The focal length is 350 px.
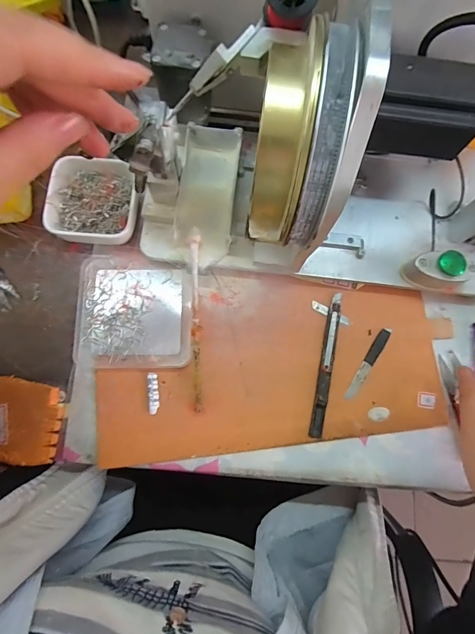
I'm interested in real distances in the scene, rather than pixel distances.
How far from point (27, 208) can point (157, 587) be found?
0.353 m

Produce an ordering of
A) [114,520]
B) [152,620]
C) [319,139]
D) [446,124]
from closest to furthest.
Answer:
[319,139]
[152,620]
[446,124]
[114,520]

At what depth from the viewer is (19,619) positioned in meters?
0.195

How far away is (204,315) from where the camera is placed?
335mm

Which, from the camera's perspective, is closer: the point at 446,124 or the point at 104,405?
the point at 446,124

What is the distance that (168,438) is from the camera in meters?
0.311

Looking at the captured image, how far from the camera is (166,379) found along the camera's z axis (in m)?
0.324

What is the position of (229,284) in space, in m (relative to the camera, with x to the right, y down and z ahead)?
(-0.008, -0.033, 0.346)

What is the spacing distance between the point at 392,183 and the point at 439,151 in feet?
0.235

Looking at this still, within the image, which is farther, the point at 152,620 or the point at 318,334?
the point at 318,334

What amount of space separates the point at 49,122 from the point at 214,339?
22.3 cm

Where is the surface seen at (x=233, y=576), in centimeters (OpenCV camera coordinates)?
(-0.3, 22.2, 29.8)

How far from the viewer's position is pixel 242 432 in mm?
317

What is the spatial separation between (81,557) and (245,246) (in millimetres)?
318

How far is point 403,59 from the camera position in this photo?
0.258m

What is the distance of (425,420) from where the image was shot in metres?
0.325

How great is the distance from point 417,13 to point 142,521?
516 millimetres

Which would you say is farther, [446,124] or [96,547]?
[96,547]

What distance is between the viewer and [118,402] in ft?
1.041

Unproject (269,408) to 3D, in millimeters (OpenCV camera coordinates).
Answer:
(30, 85, 323)

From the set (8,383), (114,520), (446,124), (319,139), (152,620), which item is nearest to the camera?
(319,139)

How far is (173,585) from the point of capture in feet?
0.832

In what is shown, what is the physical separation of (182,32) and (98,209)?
16.7cm
